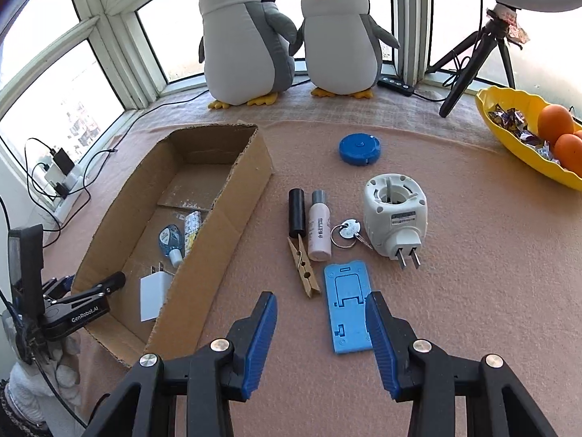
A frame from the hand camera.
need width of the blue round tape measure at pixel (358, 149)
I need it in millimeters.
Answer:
49 millimetres
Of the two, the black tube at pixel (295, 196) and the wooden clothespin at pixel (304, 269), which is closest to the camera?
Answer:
the wooden clothespin
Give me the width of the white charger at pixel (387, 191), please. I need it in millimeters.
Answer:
51 millimetres
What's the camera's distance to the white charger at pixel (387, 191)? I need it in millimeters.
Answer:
212 millimetres
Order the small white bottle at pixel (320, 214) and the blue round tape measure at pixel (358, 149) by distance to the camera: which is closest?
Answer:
the small white bottle
